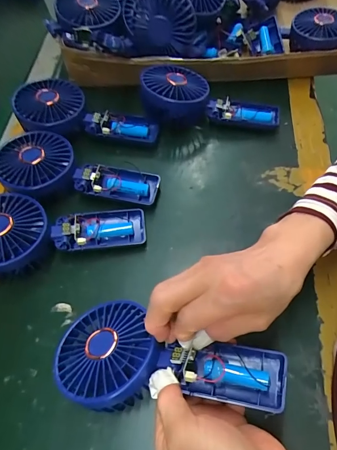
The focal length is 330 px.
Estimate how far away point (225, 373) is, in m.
0.240
